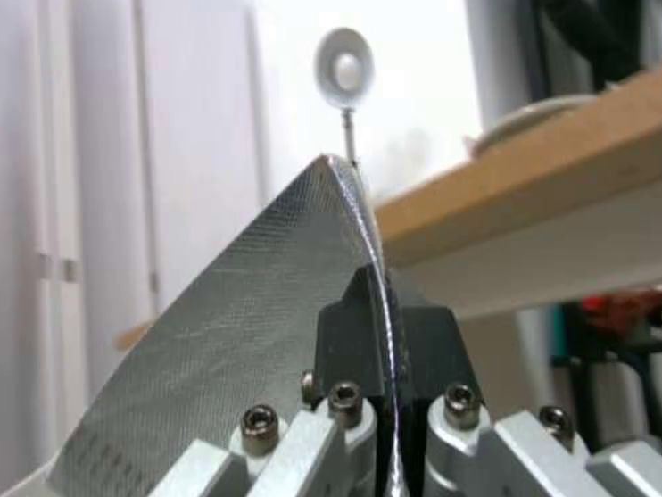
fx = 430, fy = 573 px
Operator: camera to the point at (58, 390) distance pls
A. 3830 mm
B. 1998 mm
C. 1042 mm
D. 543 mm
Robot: C
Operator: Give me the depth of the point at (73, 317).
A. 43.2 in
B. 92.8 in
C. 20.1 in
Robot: A
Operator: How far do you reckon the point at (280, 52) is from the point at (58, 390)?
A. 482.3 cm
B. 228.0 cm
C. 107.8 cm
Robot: C
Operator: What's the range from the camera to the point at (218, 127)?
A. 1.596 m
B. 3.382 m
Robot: A
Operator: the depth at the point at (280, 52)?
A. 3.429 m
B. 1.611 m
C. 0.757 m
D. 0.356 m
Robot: B
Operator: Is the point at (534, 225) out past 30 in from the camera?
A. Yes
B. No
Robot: B
